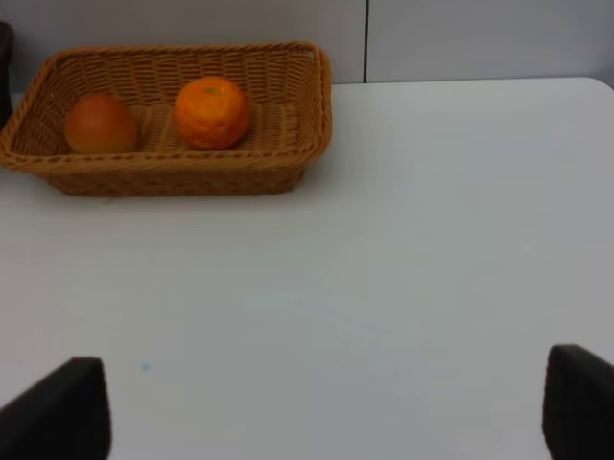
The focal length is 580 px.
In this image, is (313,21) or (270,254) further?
(313,21)

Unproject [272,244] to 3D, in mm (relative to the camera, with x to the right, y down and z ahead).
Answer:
(-32, 12, 507)

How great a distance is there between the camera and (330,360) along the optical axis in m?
0.426

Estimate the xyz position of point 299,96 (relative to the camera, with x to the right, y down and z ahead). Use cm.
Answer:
(-1.0, -14.4, 62.4)

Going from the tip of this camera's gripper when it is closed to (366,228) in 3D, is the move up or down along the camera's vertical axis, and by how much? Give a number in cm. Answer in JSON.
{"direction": "up", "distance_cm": 3.2}

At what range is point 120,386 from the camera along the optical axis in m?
0.418

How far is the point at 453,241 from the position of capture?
501 mm

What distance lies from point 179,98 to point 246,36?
115 mm

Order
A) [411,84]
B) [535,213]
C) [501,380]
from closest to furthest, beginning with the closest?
[501,380] < [535,213] < [411,84]

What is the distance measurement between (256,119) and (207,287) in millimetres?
223

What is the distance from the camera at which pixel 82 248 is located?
51.2 cm

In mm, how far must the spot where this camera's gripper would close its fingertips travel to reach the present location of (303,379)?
306

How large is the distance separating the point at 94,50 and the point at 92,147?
0.420 feet

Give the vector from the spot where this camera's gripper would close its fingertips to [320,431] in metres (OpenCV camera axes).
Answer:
(0.005, 0.103, 0.269)

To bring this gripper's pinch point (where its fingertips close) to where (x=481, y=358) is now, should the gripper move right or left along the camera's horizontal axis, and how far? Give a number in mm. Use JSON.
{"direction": "right", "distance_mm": 121}

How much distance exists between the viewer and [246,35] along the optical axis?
24.63 inches

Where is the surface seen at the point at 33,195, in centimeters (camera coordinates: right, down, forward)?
(-26.2, -3.3, 55.9)

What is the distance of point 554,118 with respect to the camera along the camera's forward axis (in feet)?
2.013

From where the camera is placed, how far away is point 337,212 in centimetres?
53.1

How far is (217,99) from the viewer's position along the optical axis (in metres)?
0.556

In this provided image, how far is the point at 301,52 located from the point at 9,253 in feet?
1.118

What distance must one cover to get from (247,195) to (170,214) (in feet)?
0.240

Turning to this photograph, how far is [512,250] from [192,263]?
270mm

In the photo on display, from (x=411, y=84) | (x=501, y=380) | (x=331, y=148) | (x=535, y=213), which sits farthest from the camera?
(x=411, y=84)

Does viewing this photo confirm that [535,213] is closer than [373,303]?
No

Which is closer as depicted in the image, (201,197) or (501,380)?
(501,380)

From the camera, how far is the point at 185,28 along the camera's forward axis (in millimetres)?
618
